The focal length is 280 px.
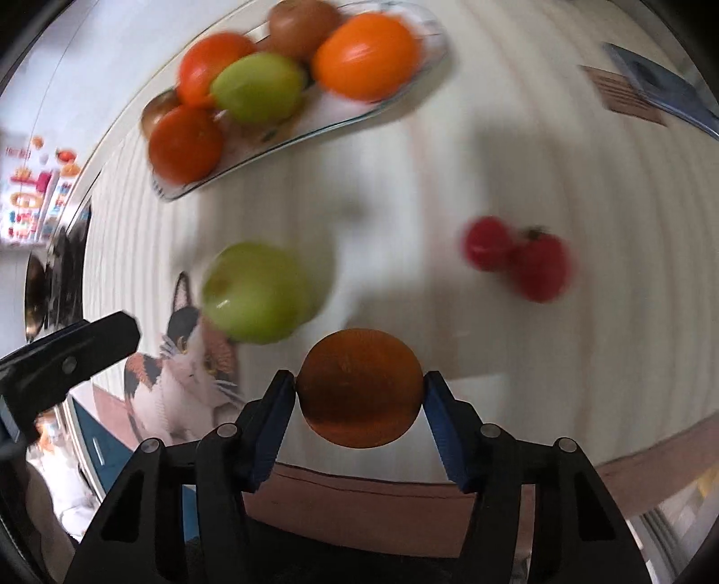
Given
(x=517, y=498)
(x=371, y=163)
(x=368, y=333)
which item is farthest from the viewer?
(x=371, y=163)

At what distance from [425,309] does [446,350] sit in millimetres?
24

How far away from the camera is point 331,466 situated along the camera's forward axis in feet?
0.517

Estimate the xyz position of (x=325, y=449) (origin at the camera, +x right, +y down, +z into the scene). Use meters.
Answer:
(-0.021, 0.091, 0.159)

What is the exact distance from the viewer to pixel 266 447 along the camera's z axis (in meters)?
0.073

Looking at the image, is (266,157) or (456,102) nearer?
(456,102)

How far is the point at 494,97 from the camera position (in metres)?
0.122

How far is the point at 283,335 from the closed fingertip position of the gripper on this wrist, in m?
0.045

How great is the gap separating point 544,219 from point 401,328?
0.099 metres

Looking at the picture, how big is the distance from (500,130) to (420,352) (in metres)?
0.138

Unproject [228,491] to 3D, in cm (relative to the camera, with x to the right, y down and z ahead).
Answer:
(-2.9, 4.2, 4.8)

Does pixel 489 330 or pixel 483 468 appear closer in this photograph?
pixel 483 468

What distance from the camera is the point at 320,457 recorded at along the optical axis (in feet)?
0.526

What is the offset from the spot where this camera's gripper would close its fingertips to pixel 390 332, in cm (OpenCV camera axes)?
(1.6, -2.2, 1.7)

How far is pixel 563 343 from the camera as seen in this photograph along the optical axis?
0.375 ft

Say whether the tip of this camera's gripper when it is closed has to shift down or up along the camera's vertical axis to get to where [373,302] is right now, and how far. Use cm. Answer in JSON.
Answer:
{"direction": "up", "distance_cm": 3.8}

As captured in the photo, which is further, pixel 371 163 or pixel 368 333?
pixel 371 163

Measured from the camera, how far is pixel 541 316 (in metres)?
0.119

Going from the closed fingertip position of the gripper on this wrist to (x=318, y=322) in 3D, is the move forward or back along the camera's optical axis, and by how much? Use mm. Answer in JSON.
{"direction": "forward", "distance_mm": 31}

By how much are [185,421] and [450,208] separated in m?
0.278

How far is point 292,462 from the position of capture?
0.168 metres

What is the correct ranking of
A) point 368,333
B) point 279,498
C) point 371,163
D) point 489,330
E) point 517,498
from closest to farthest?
point 517,498
point 368,333
point 489,330
point 371,163
point 279,498

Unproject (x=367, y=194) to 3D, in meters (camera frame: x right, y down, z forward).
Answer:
(0.005, -0.063, 0.151)

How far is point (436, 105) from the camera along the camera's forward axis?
0.136 metres

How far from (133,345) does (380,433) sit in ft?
0.348

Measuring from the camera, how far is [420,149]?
0.459ft

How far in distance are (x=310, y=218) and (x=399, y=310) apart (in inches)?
3.07
